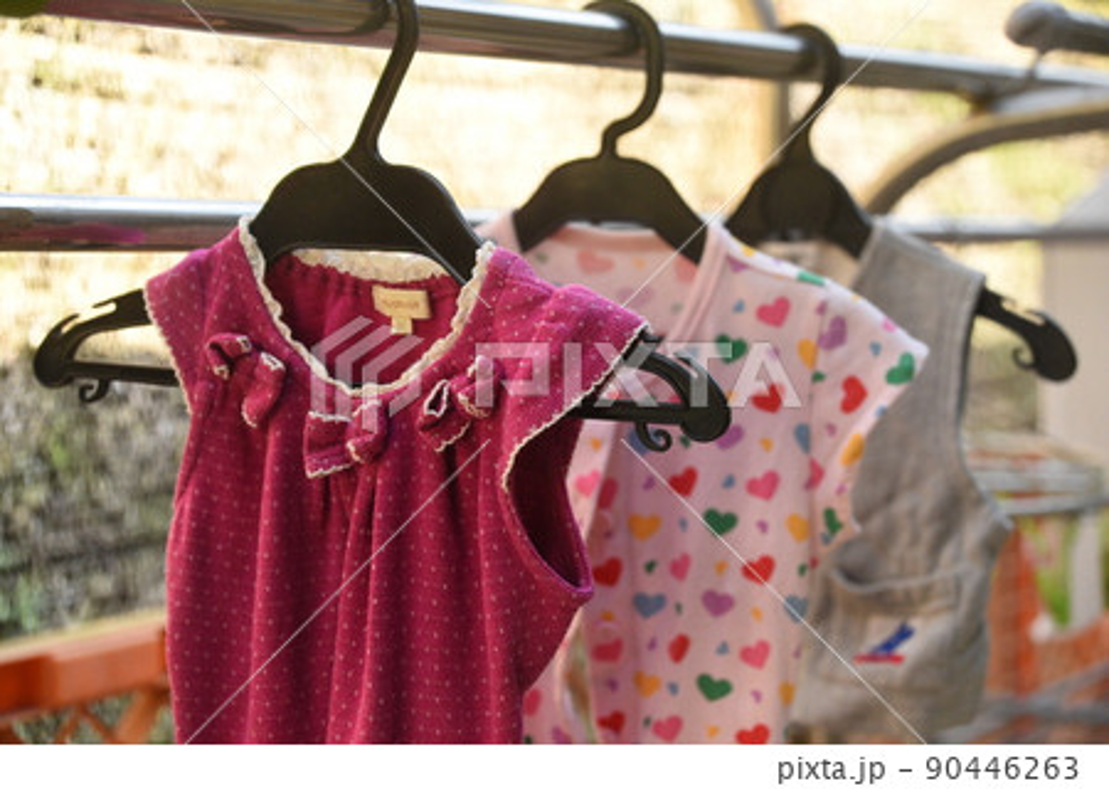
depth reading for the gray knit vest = 115.6 centimeters
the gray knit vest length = 25.9 centimeters
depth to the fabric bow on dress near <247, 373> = 91.3 centimeters
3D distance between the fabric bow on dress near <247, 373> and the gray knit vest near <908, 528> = 41.0 centimeters
